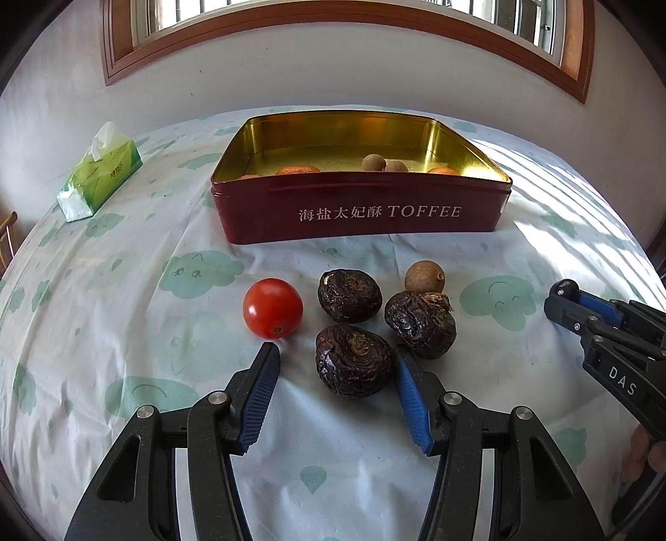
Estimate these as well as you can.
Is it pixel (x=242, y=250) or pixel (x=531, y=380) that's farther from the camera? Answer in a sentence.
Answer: Pixel (x=242, y=250) lies farther out.
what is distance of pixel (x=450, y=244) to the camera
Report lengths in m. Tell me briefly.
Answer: Close to 0.182m.
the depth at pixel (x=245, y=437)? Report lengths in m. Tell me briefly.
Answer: About 0.067m from the camera.
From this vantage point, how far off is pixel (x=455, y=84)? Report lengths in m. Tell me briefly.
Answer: Depth: 0.468m.
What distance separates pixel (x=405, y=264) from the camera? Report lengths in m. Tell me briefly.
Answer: Somewhere near 0.167m.
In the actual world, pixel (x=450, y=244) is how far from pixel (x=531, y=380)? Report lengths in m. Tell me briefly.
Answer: About 0.116m.
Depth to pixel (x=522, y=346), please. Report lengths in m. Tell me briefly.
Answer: 0.127m from the camera.
